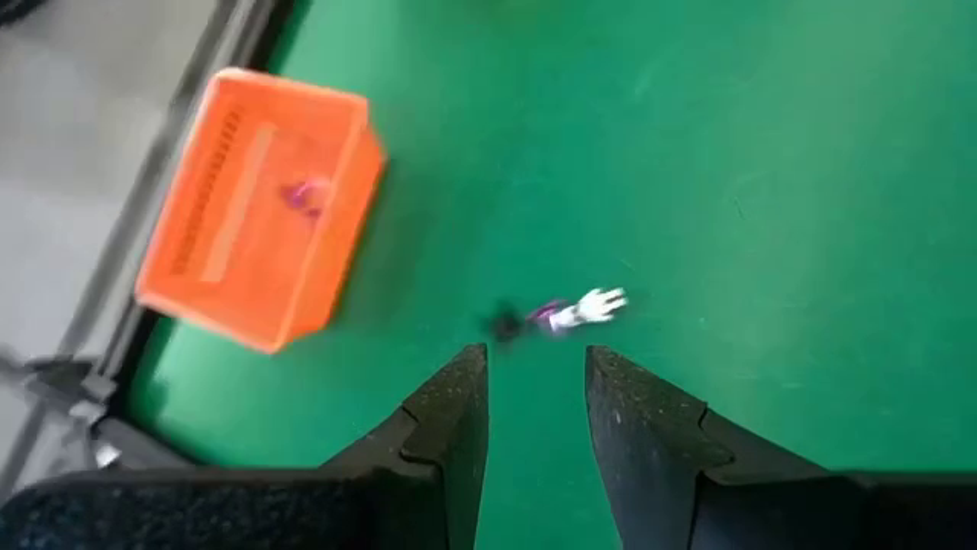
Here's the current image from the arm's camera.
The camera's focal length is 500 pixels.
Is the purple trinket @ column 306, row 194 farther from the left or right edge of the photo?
right

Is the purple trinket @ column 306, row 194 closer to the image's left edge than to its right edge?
yes

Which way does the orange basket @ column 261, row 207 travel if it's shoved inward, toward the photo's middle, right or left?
right

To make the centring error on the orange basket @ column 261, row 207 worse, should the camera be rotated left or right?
right

